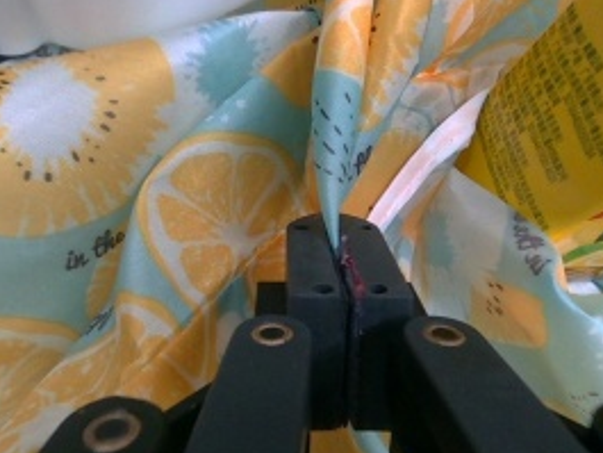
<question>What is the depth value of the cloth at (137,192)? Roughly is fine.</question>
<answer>Roughly 95 millimeters from the viewpoint.</answer>
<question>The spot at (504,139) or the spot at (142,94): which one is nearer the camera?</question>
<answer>Should be the spot at (142,94).</answer>
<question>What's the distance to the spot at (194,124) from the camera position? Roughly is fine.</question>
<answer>99 millimeters or so.</answer>
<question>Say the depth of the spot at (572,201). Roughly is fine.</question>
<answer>It's 99 millimeters away.</answer>
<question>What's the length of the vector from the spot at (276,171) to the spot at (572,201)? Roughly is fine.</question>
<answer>Just about 59 millimeters.</answer>
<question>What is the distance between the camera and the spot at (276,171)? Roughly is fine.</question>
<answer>Roughly 99 millimeters.</answer>
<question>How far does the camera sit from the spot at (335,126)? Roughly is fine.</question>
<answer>The depth is 90 millimeters.</answer>
